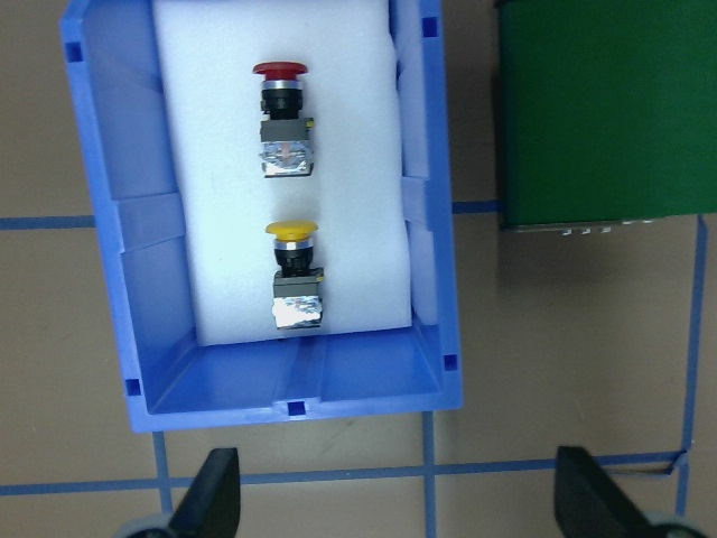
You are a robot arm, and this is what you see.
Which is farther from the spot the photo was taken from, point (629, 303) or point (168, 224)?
point (629, 303)
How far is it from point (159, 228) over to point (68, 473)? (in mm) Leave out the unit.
271
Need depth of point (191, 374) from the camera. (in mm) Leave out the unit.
367
